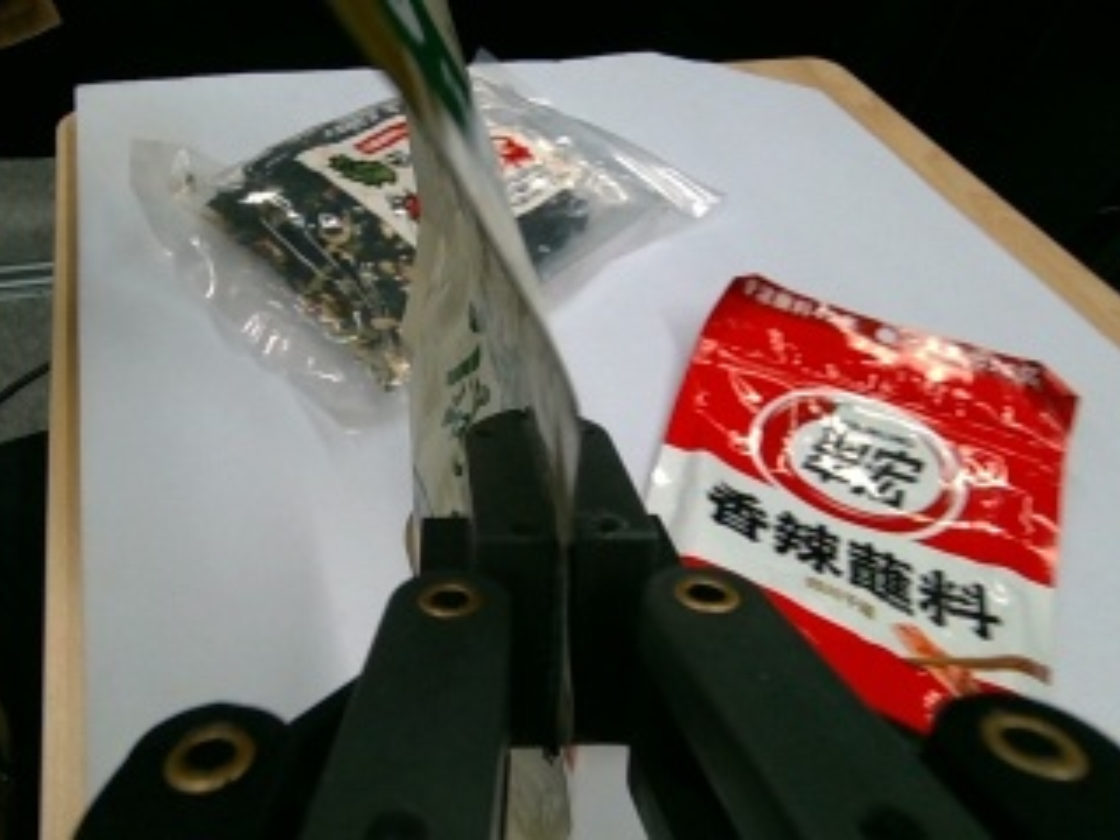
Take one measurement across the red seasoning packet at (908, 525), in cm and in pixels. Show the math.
True size ≈ 15.5 cm
Opposite edges: (661, 448), (1052, 570)
Size in the image = √((1052 - 661)² + (570 - 448)²) = 410 px
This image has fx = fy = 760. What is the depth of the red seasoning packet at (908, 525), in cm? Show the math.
Depth = focal length × true size / size in the image = 760 × 15.5 / 410 = 28.7 cm
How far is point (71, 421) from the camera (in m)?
0.314
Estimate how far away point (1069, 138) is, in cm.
130.0
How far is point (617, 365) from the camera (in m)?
0.354
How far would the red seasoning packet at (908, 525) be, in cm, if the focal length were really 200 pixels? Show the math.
Depth = focal length × true size / size in the image = 200 × 15.5 / 410 = 7.6 cm
